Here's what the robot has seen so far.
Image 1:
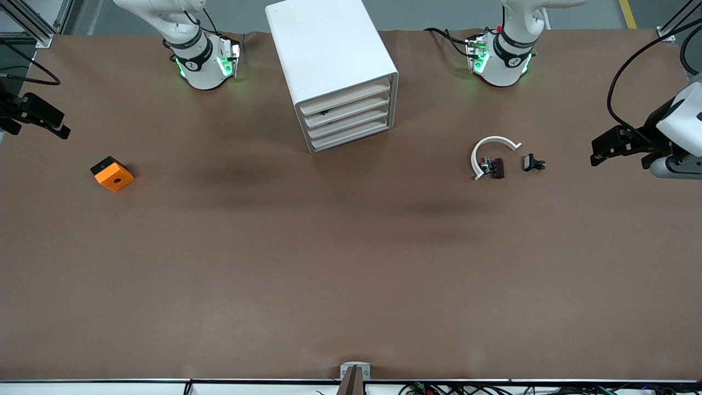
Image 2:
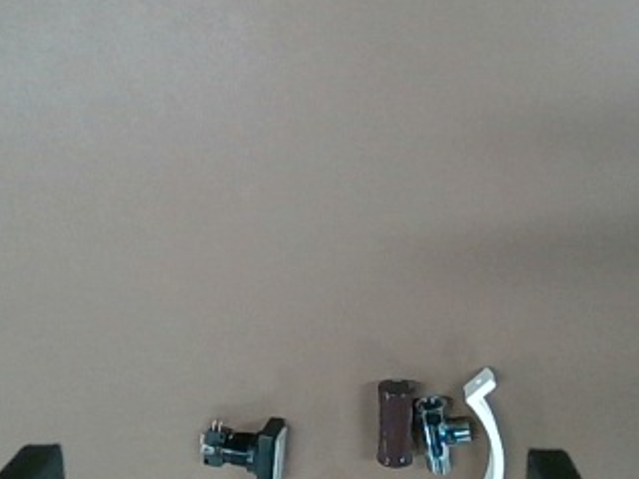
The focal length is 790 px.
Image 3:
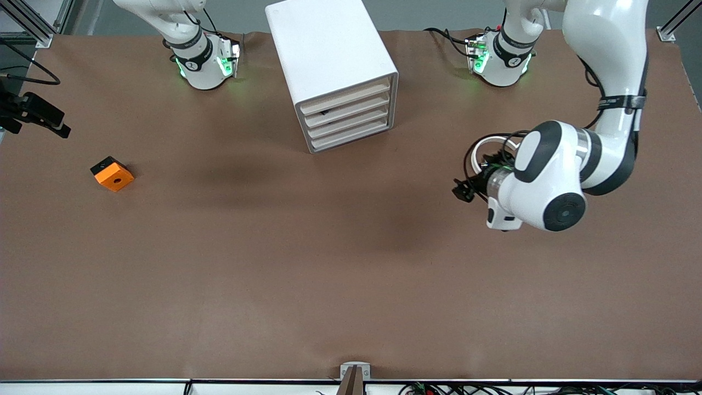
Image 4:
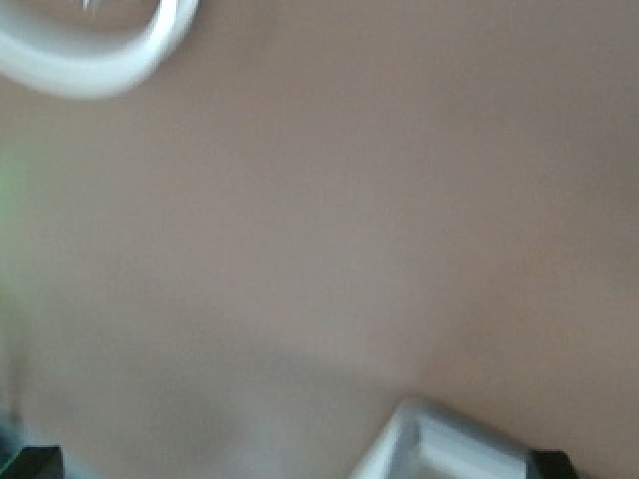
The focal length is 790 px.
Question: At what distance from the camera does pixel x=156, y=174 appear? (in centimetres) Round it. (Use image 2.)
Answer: Roughly 59 cm from the viewpoint.

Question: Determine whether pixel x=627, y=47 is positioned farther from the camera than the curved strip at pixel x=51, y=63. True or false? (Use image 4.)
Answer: false

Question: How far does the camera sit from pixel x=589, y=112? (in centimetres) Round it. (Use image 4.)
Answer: It's roughly 33 cm from the lens.

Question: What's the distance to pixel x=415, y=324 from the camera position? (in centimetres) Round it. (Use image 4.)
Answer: About 47 cm.

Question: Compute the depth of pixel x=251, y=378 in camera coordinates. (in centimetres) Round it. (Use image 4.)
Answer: I'd estimate 58 cm.

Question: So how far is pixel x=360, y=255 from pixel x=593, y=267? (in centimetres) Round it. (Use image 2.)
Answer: Straight line: 18 cm.

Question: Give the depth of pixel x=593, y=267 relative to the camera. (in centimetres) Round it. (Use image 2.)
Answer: That's 59 cm.

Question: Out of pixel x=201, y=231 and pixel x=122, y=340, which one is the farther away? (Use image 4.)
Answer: Pixel x=122, y=340 is deeper.

